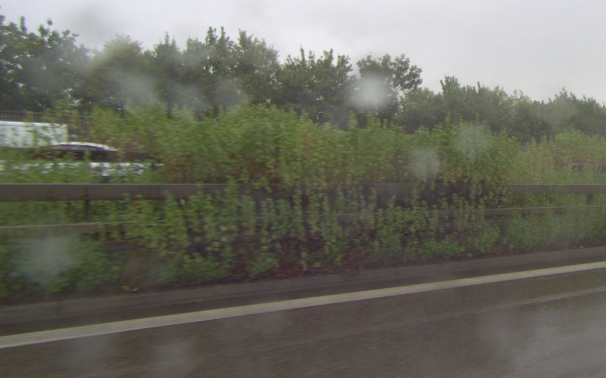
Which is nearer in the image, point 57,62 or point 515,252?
point 515,252

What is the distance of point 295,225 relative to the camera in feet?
20.7

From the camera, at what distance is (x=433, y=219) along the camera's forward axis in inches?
288

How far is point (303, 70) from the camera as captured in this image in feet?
99.0

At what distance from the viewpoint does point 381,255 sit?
6913 mm

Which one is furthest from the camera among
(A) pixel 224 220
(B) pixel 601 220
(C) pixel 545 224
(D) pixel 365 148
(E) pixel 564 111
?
(E) pixel 564 111

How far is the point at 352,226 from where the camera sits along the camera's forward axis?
681 centimetres

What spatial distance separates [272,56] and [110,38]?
9.60 metres

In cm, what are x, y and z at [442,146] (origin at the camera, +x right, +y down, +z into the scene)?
(231, -67, 784)

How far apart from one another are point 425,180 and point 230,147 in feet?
10.0

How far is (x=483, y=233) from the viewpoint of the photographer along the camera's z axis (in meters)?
7.67

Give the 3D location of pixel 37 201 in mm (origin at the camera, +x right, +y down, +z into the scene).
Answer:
(-3100, 132, 6336)

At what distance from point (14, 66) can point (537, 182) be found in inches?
995

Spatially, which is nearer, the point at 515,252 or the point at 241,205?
the point at 241,205

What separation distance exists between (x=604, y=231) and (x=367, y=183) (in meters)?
5.27

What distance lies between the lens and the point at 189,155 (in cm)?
678

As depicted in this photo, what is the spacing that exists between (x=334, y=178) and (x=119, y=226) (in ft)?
9.13

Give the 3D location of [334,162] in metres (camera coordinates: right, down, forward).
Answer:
(0.46, -0.36, 6.97)

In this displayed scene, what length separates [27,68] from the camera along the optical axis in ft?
82.8

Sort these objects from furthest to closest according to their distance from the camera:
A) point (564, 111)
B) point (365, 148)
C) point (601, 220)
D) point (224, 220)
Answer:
point (564, 111), point (601, 220), point (365, 148), point (224, 220)

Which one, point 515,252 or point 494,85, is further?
point 494,85

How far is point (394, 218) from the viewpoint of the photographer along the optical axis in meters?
7.03

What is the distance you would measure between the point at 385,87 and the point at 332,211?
1056 inches
